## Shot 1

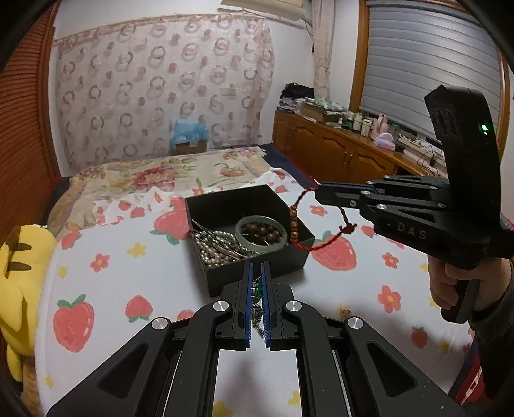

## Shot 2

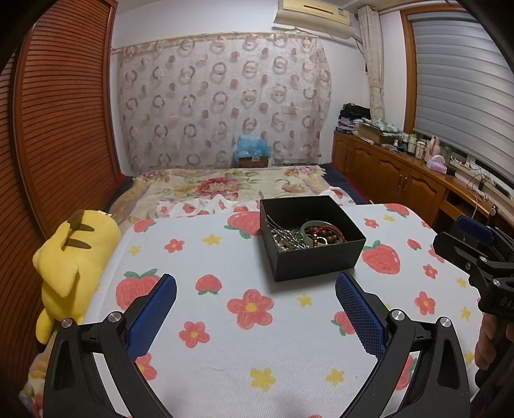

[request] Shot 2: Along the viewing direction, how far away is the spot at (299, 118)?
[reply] 191.8 centimeters
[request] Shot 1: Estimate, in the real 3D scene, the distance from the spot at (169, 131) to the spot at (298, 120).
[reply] 130.3 centimeters
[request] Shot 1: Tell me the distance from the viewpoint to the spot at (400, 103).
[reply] 115.3 centimeters
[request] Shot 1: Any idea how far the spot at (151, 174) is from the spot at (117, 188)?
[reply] 22.4 centimeters
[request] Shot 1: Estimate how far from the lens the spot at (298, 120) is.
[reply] 179.2 centimeters
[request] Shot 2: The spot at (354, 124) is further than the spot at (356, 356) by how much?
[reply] 160.4 centimeters
